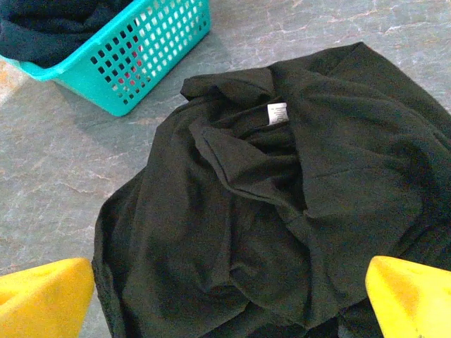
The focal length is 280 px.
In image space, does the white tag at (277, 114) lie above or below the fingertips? In the 2D image, the white tag at (277, 114) is above the fingertips.
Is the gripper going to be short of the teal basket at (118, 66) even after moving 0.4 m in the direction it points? No
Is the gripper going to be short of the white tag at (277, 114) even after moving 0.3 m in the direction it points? No
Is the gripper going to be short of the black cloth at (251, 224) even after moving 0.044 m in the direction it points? Yes
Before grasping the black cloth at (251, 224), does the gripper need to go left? No
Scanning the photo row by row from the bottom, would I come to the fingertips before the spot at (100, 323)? No.
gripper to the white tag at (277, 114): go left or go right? Right, judging by the image.
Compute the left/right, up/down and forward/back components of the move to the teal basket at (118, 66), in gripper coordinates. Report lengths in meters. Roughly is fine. The fingertips will meet the teal basket at (118, 66) after a gripper-frame move of 0.12 m to the left, 0.04 m up and 0.26 m forward.
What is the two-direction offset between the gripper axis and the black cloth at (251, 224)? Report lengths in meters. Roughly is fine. It's 0.02 m to the right and 0.05 m down in the gripper's frame.
